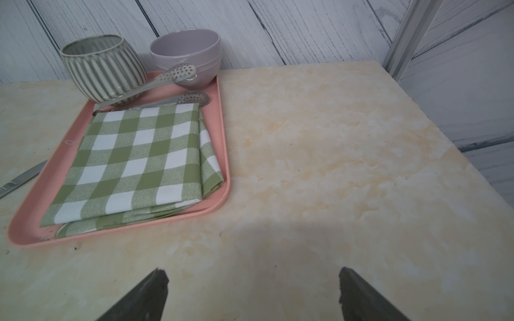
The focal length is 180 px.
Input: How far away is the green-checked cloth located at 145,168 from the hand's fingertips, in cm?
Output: 16.8 cm
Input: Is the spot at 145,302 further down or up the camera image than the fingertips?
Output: down
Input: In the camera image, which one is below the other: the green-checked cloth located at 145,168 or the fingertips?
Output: the fingertips
